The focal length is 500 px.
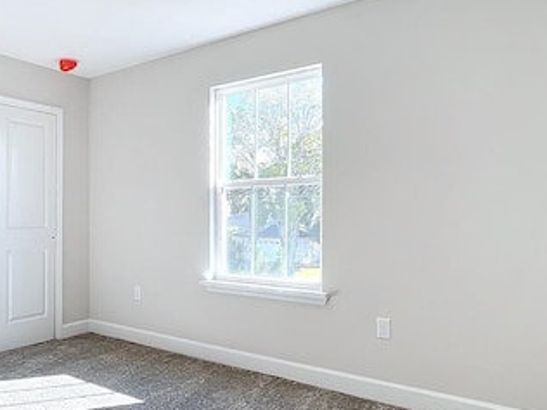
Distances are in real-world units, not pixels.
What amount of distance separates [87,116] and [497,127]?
11.3 ft

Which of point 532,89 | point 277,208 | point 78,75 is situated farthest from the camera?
point 78,75

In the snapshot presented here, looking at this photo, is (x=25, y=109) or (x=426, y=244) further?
(x=25, y=109)

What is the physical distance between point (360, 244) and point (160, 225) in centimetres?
172

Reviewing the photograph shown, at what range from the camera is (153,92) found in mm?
4253

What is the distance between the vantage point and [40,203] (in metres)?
4.20

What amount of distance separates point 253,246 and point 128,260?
1.29 m

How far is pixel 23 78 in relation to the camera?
4.04m

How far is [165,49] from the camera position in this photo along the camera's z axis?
4.02 metres

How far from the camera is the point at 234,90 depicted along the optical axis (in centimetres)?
392

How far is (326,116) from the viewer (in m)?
3.44

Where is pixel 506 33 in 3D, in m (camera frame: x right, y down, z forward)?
(1.16, -0.88, 2.96)

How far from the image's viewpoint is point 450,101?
10.1ft

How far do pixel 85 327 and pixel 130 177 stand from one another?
1.54m

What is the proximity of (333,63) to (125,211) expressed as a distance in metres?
2.19

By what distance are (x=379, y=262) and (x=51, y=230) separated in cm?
285

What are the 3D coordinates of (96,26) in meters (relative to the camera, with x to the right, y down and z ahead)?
(-1.26, -1.27, 3.43)

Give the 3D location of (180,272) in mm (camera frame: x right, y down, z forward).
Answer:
(-775, 557, 4048)

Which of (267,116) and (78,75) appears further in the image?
(78,75)

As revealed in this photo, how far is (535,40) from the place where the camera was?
289 cm

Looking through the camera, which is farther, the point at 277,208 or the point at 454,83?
the point at 277,208

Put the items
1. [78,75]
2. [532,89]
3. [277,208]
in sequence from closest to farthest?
[532,89] < [277,208] < [78,75]

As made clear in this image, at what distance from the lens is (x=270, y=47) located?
12.1 ft
